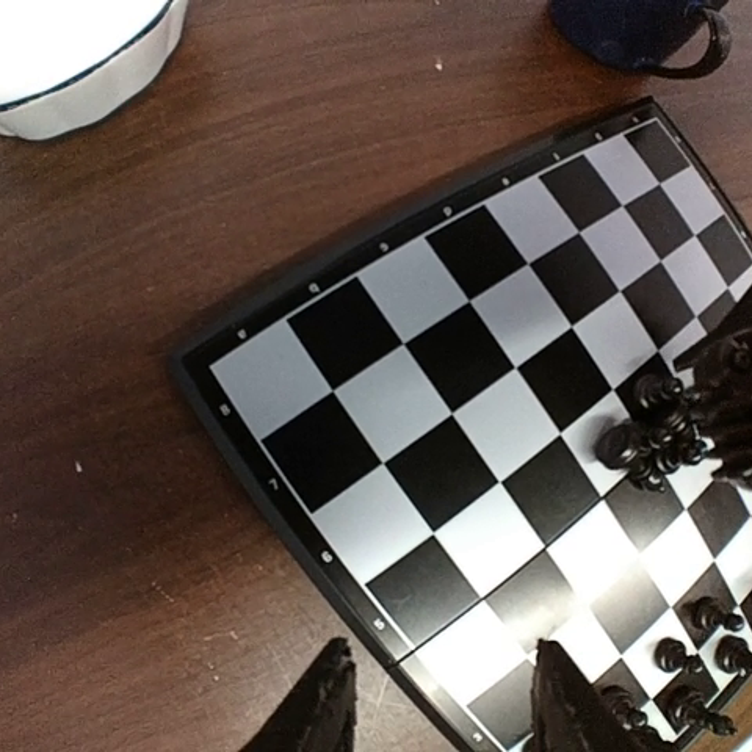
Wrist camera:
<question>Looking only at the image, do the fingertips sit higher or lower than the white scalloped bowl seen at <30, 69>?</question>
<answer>Lower</answer>
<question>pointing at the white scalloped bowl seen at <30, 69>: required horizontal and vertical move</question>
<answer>Left: 213 millimetres; up: 163 millimetres</answer>
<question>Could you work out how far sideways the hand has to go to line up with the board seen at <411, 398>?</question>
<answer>Left: 13 millimetres</answer>
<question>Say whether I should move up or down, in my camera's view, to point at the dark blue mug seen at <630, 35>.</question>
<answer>Up</answer>
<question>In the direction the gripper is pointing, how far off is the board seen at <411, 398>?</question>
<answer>Approximately 112 millimetres</answer>
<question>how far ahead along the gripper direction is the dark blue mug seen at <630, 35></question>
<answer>Approximately 230 millimetres</answer>
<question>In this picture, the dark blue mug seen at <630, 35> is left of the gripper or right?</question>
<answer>Right</answer>
